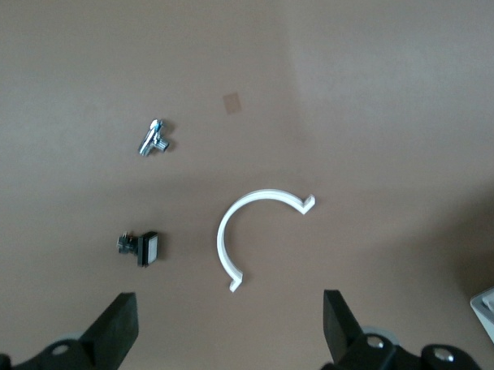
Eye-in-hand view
[INFO] fingertip-to-white curved strip at 283,195 displacement (meters): right by 0.058, then up by 0.007, then forward by 0.325
